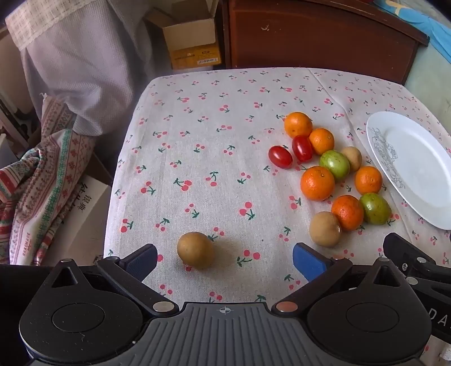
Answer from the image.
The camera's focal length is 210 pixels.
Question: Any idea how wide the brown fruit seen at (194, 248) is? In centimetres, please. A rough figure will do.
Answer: Approximately 3 cm.

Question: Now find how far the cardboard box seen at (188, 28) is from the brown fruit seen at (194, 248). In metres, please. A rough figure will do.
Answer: Approximately 0.48 m.

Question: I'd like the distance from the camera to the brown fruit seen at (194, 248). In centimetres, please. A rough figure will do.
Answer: Approximately 14 cm.

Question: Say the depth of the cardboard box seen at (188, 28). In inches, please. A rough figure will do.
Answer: Approximately 15 in.

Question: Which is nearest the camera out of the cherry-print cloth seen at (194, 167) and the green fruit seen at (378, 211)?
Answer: The green fruit.

